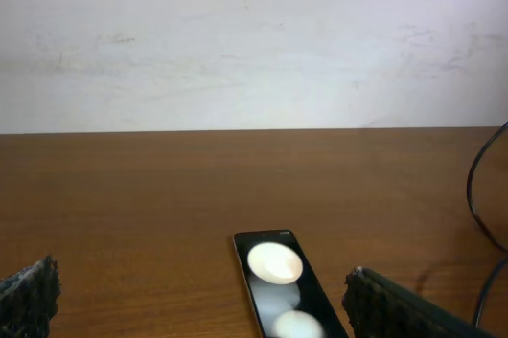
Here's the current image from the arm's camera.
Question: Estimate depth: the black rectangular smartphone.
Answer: By my estimate, the black rectangular smartphone is 281 millimeters from the camera.

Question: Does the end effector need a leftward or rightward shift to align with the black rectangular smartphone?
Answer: Relative to my fingers, the black rectangular smartphone is on my right.

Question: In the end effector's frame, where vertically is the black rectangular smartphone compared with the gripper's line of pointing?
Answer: The up/down move of the end effector in its own frame that lines it up with the black rectangular smartphone is 161 millimeters down.

